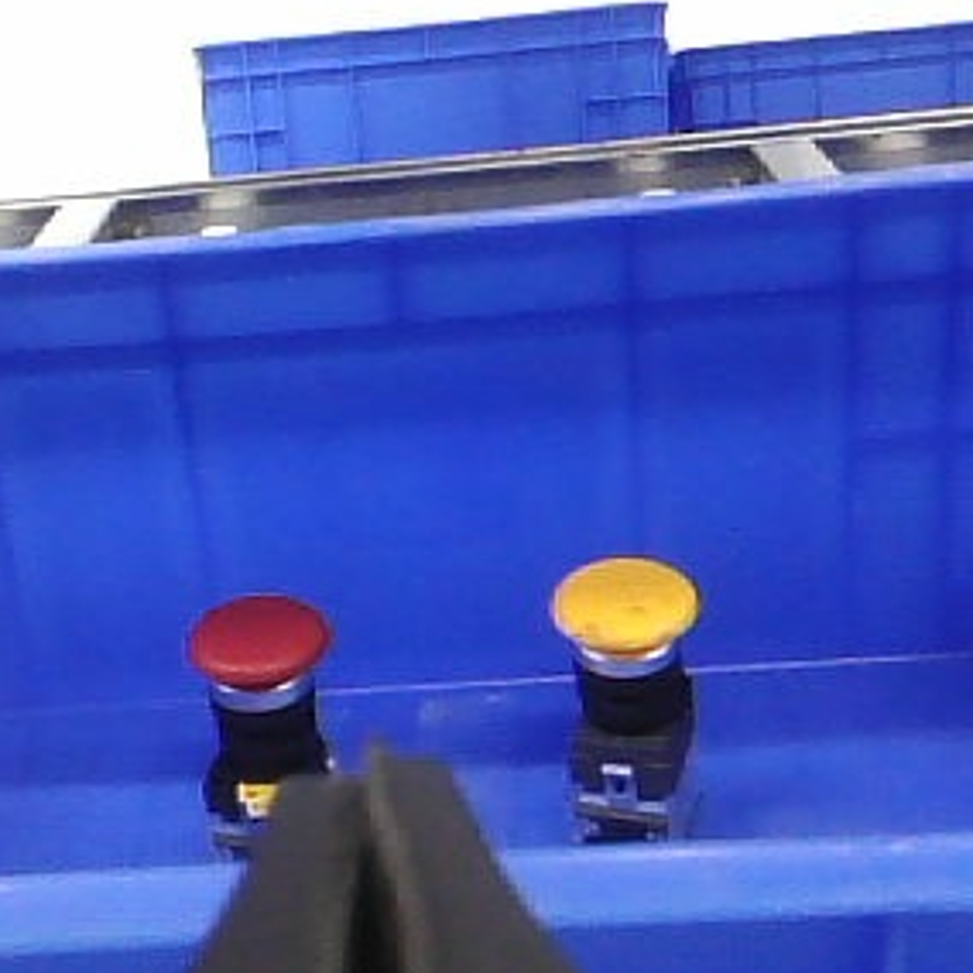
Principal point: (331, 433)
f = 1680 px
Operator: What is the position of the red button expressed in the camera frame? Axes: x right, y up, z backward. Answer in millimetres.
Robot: (-19, -57, -458)
